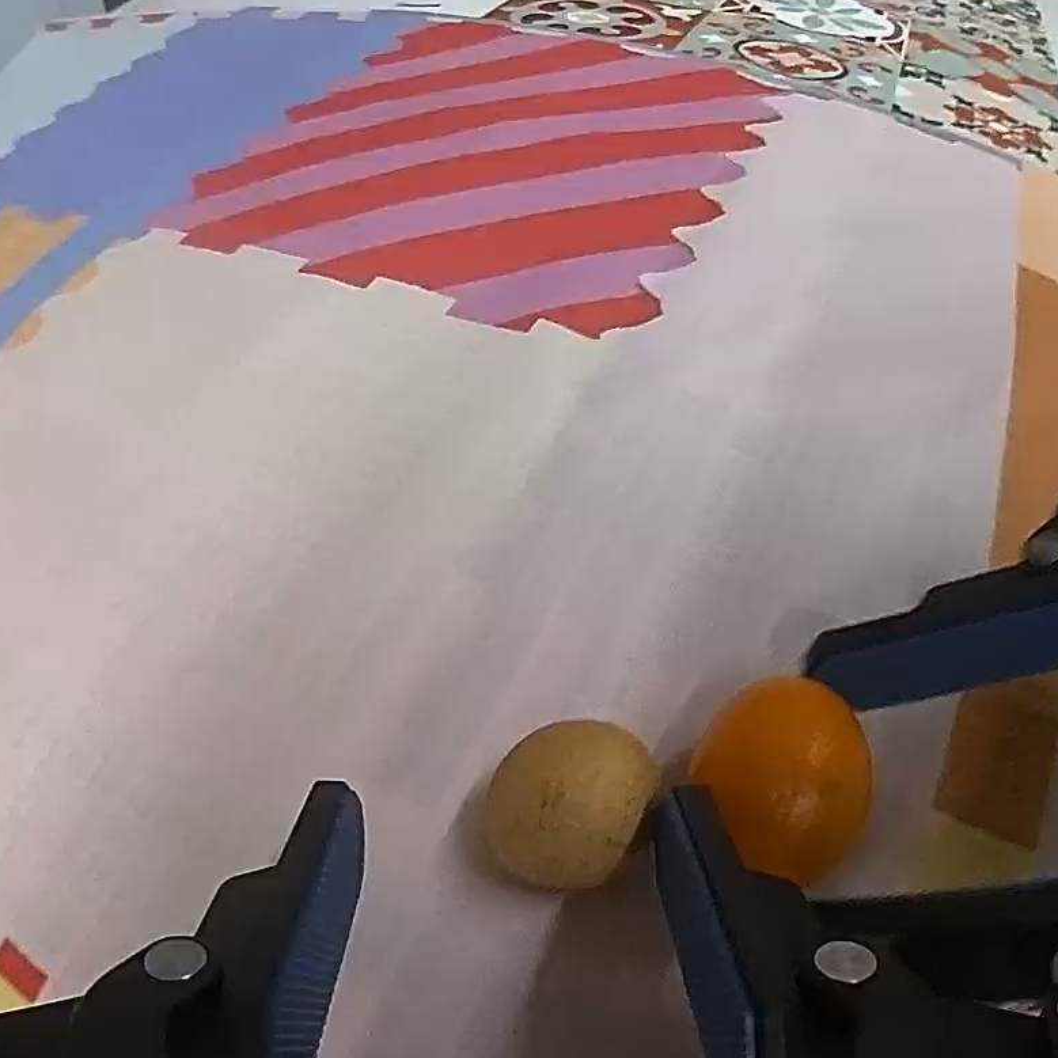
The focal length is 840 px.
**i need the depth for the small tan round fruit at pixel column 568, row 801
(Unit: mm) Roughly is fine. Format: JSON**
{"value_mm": 121}

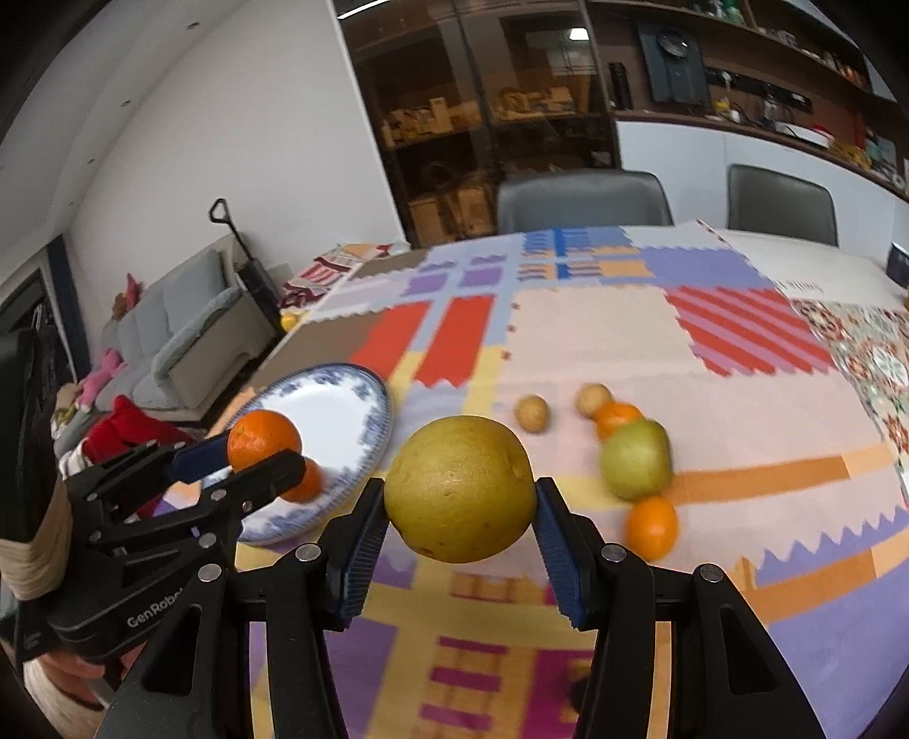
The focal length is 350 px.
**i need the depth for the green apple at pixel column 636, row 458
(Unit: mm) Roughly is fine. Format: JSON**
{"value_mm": 172}

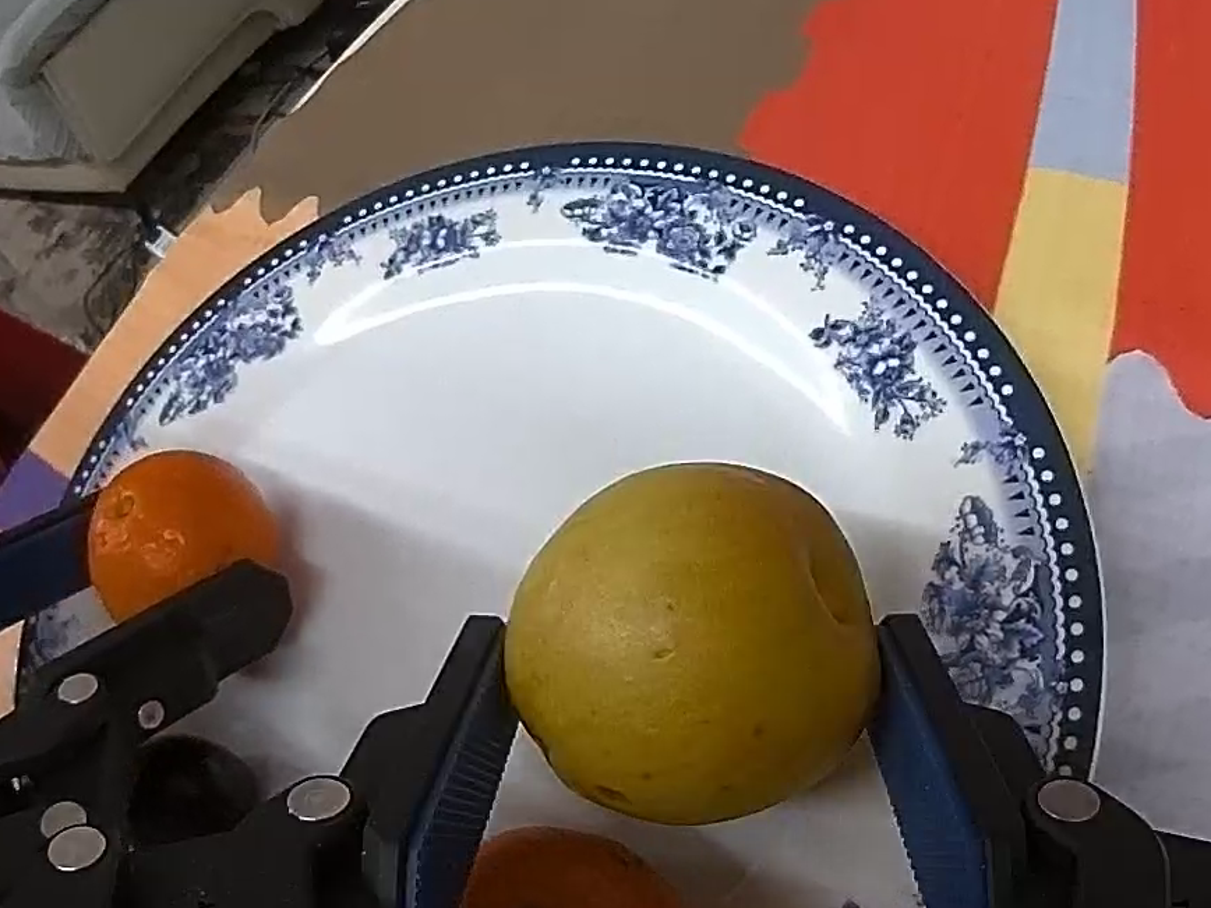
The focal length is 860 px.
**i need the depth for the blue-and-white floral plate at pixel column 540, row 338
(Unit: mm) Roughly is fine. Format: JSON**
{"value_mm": 178}

